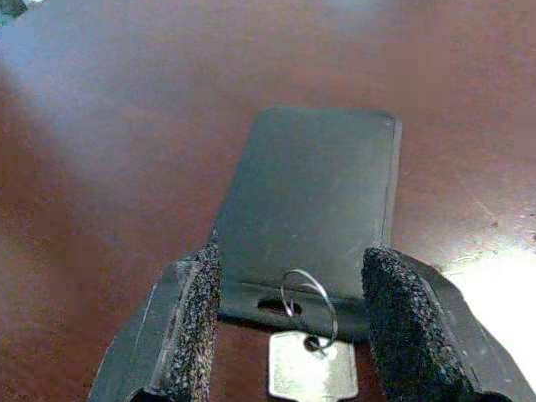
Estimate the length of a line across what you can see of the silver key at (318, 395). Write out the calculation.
Physical size ≈ 2.3 cm
Edges: (270, 395), (357, 395)
Apparent size = 357 - 270 = 87 px
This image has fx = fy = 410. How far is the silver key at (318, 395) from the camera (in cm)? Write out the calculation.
Distance = focal length · physical size / apparent size = 410 · 2.3 / 87 = 10.8 cm
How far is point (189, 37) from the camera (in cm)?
25.4
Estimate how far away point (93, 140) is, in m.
0.206
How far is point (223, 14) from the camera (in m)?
0.265
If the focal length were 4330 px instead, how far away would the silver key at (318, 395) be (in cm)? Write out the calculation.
Distance = focal length · physical size / apparent size = 4330 · 2.3 / 87 = 114.5 cm
